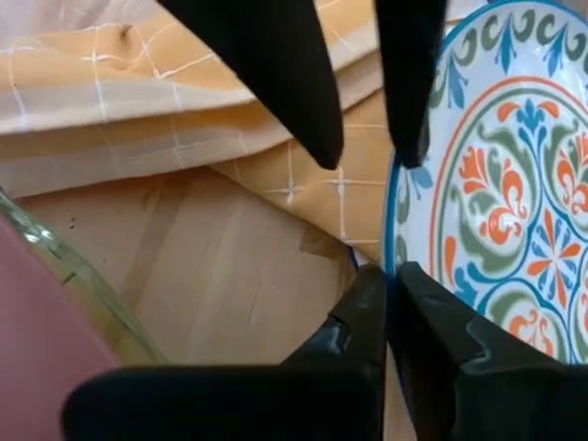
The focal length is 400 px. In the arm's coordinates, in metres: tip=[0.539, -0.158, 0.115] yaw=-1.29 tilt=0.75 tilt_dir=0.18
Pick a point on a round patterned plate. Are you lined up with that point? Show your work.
Round patterned plate: pixel (544, 221)
Going straight down, the gripper lands at: (350, 333)
Gap right in the picture ≈ 0.069 m
Gap up in the picture ≈ 0.034 m
Picture right, in the arm's axes = (cos(yaw), sin(yaw)) = (cos(-1.29), sin(-1.29)) = (0.277, -0.961)
Picture up, in the arm's axes = (-sin(yaw), cos(yaw)) = (0.961, 0.277)
Move = gap right × picture right + gap up × picture up = 0.069 × (0.277, -0.961) + 0.034 × (0.961, 0.277) = (0.052, -0.057) m
Target = tip + move = (0.539, -0.158) + (0.052, -0.057) = (0.591, -0.215) m
Length of the move = √(0.052² + (-0.057)²) = 0.077 m
Lined up (within 0.02 m)? 0.077 ≥ 0.02, so no
